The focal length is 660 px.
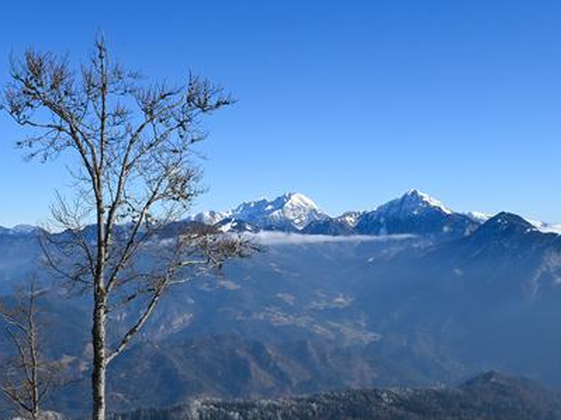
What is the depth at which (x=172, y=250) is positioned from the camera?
12922 mm

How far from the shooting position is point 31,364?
53.1 ft

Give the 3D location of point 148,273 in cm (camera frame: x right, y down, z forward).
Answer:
(-257, 123, 1254)

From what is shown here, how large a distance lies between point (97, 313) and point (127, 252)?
1.28 m

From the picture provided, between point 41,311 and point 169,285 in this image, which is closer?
point 169,285

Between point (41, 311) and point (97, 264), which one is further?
point (41, 311)

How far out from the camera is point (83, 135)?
39.0 ft

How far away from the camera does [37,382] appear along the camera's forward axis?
1640 cm

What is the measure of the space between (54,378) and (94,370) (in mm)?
6533

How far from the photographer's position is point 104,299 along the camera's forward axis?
11401mm

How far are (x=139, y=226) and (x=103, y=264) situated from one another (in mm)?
1070

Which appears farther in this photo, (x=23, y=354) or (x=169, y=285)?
(x=23, y=354)

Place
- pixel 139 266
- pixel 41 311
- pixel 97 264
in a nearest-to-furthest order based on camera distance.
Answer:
pixel 97 264 → pixel 139 266 → pixel 41 311

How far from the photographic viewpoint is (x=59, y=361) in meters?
19.5

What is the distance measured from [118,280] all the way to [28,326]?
672 centimetres

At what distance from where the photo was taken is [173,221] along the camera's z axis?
12617mm

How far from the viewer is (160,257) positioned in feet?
42.9

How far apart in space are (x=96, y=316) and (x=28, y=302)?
7562 millimetres

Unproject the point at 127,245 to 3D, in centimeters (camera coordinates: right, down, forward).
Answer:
(-285, 65, 1199)

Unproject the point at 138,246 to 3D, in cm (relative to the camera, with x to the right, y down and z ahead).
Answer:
(-264, 68, 1202)

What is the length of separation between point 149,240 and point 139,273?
2.14 ft

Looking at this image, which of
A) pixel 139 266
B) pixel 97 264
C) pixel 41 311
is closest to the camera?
pixel 97 264

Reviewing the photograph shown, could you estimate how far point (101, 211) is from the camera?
11.9 meters
